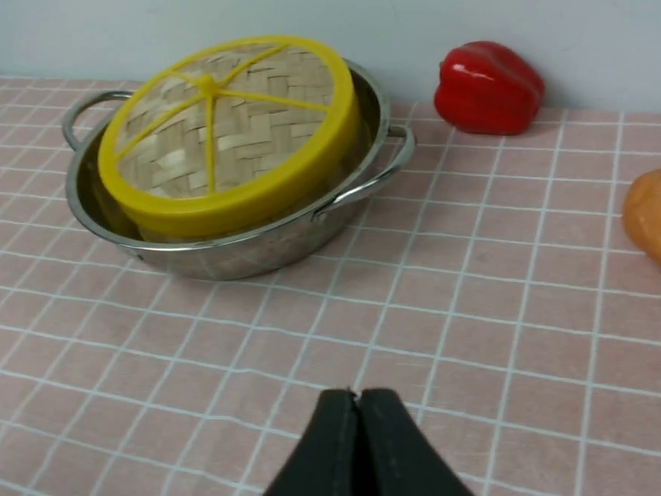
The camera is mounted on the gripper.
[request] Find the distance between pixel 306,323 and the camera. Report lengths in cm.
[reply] 50.2 cm.
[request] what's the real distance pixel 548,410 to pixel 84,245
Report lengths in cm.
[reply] 44.2 cm.
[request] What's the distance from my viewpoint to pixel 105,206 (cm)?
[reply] 57.6 cm.
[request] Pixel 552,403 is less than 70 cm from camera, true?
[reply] Yes.
